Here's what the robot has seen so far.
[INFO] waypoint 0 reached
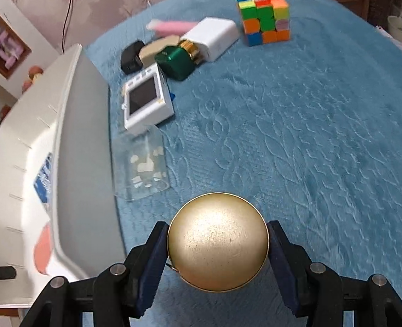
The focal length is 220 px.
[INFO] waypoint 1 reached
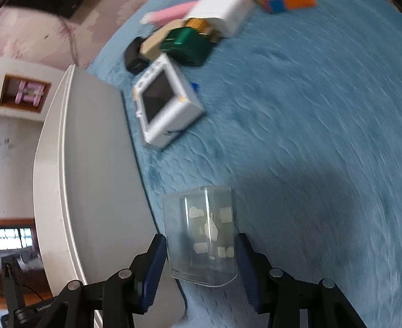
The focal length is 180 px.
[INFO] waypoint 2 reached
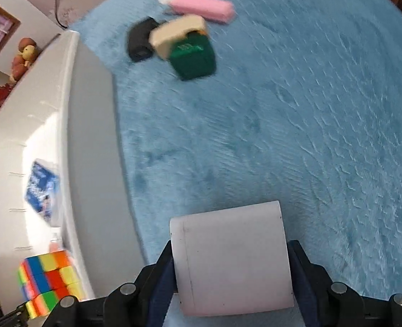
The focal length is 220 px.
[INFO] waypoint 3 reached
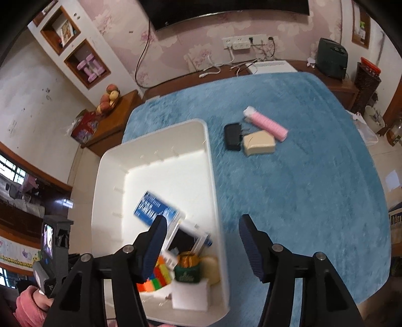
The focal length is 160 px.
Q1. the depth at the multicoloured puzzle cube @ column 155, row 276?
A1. 19.1 centimetres

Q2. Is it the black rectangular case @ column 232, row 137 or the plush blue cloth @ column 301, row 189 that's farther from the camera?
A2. the black rectangular case

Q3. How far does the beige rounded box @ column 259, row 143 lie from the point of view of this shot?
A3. 27.3 centimetres

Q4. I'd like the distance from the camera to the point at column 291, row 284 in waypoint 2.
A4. 7.6 centimetres

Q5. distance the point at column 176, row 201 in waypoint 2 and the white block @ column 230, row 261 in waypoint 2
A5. 10.5 centimetres

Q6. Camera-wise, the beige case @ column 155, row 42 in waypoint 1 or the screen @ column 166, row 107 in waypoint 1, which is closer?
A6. the screen

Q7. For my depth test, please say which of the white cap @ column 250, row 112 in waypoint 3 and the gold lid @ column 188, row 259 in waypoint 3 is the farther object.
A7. the white cap

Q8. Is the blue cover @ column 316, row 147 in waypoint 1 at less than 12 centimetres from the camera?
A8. yes

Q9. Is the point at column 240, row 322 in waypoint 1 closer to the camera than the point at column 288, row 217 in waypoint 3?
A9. yes

